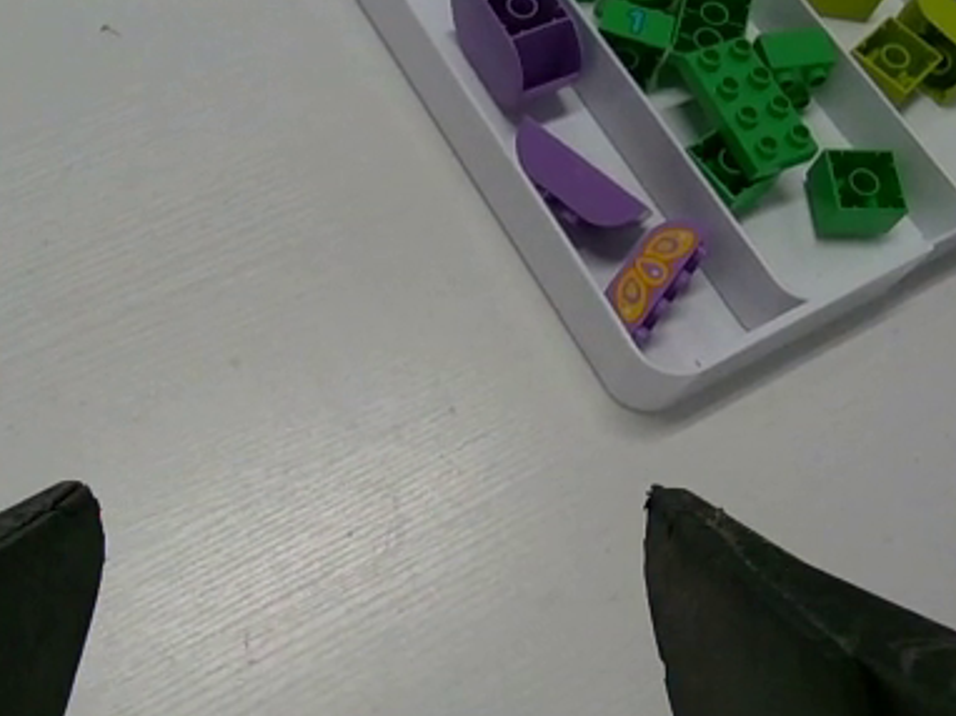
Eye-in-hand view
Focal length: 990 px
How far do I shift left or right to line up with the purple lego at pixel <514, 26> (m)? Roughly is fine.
0.05 m right.
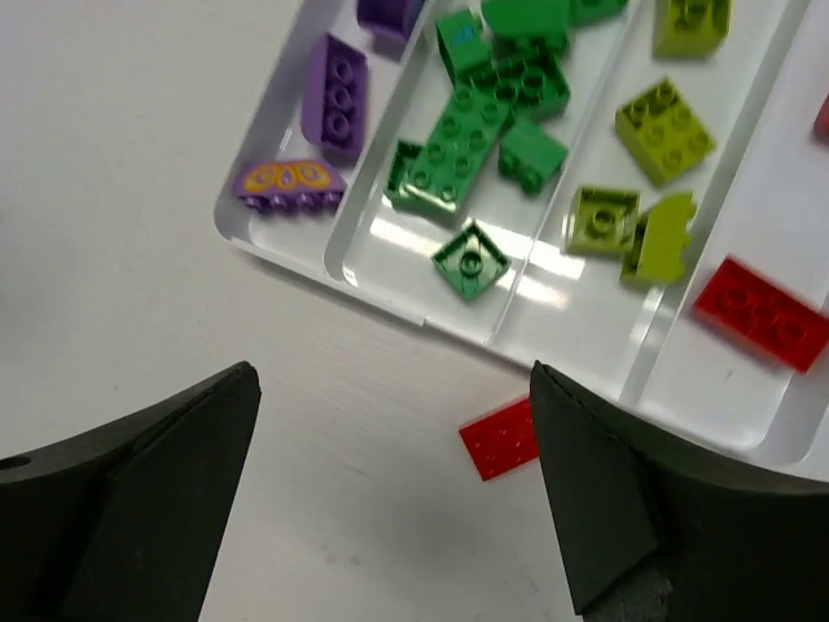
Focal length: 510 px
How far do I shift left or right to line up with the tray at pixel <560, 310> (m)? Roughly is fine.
0.09 m right.
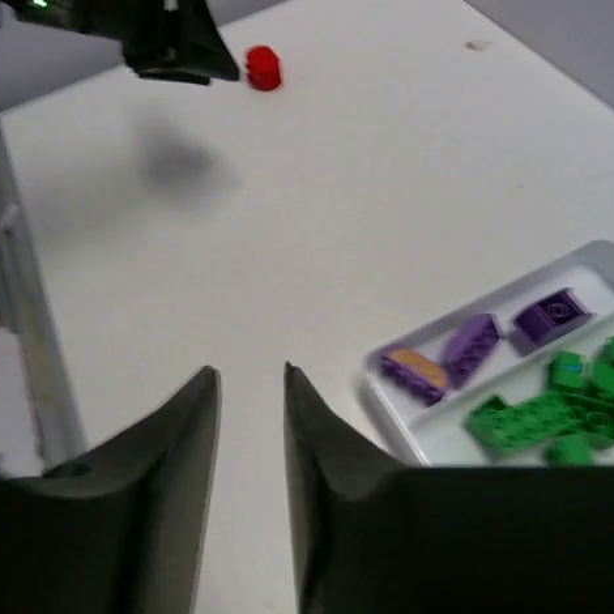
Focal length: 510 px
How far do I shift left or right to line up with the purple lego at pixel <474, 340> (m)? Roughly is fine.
0.18 m right.
